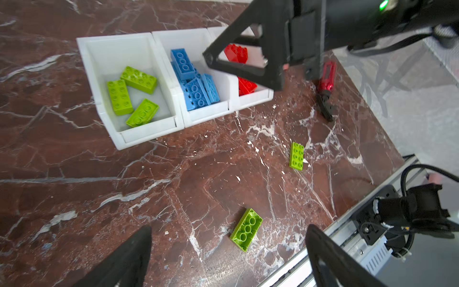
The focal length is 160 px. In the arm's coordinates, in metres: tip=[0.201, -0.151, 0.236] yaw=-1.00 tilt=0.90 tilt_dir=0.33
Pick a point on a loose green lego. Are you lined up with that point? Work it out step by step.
Loose green lego: at (246, 229)
Where the gripper would land if it went straight down: (191, 223)
Offset right in the picture ≈ 0.103 m
Offset up in the picture ≈ -0.013 m
Picture right, in the arm's axes = (cos(yaw), sin(yaw)) = (cos(-1.00), sin(-1.00)) = (0.540, -0.841)
Picture up, in the arm's axes = (-sin(yaw), cos(yaw)) = (0.841, 0.540)
Move = offset right * picture right + offset up * picture up = 0.103 * (0.540, -0.841) + (-0.013) * (0.841, 0.540) = (0.045, -0.094) m
New position = tip + move = (0.201, -0.151) + (0.045, -0.094) = (0.246, -0.245) m
Distance to move = sqrt(0.045^2 + (-0.094)^2) = 0.104 m
Lined up (within 0.02 m)? 0.104 >= 0.02, so no
